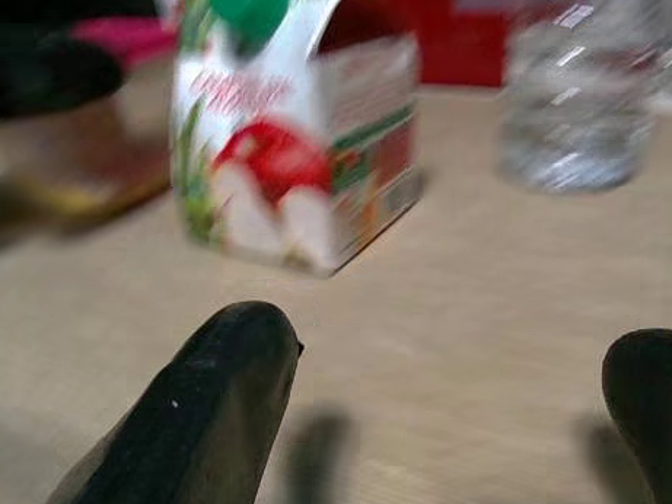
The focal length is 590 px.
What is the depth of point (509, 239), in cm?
22.3
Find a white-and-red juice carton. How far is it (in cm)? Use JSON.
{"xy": [298, 70], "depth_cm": 17.5}
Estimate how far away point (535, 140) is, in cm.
25.8
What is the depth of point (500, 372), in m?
0.158
